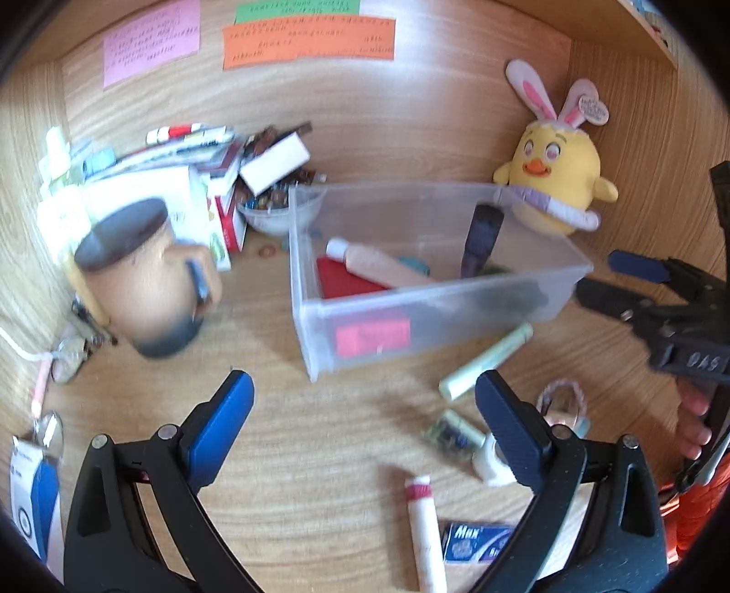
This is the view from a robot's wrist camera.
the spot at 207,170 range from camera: 0.210 meters
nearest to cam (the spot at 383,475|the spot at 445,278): The spot at 383,475
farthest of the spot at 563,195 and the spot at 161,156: The spot at 563,195
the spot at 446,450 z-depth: 0.161 meters
